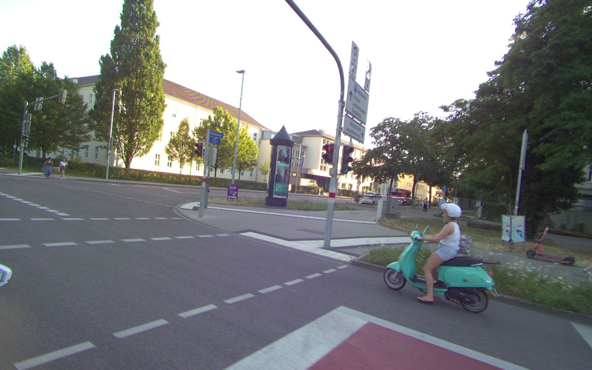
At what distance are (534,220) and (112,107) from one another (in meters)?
38.3

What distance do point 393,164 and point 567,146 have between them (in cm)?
2250

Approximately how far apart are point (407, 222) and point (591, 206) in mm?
30432

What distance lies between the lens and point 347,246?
30.4 ft

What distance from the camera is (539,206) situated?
662 inches

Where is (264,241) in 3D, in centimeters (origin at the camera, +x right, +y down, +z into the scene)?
(-97, 139, 905)

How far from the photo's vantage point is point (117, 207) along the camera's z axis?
12.3 metres

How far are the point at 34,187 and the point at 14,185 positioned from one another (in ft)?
2.61

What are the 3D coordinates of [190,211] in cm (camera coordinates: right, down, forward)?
(-499, 82, 1417)

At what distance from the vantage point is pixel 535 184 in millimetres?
16170

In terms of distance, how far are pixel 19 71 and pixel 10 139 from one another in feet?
33.6

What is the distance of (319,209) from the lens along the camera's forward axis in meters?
21.8

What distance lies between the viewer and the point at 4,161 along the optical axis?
1143 inches

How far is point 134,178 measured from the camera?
33.0 m

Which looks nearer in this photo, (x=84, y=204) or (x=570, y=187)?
(x=84, y=204)

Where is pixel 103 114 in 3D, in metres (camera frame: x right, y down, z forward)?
(-22.19, -8.73, 34.87)

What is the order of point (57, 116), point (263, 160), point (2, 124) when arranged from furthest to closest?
point (263, 160) → point (57, 116) → point (2, 124)

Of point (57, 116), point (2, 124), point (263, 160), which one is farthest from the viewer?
point (263, 160)

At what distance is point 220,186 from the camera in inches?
1674

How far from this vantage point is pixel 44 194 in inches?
535

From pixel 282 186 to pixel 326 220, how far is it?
6.06 meters

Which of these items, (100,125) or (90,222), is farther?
(100,125)

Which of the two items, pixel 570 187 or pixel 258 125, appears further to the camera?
pixel 258 125
